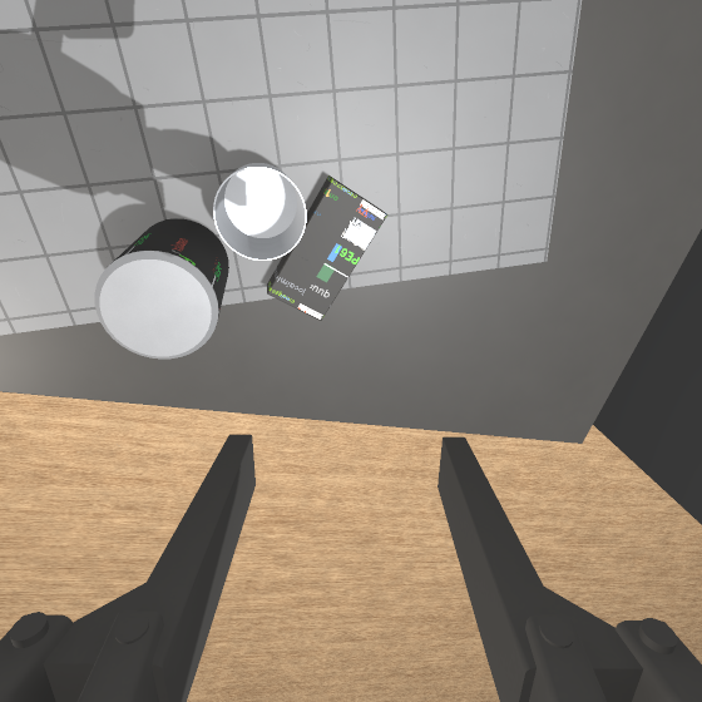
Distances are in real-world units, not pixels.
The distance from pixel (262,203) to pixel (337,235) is 3 inches.
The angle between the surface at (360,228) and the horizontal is 0 degrees.
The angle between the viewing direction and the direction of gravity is 29 degrees.
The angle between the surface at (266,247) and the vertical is 2 degrees.
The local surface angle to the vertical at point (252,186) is 90 degrees.
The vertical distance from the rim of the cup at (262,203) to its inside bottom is 2 inches.
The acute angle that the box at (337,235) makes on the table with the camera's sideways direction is 57 degrees.
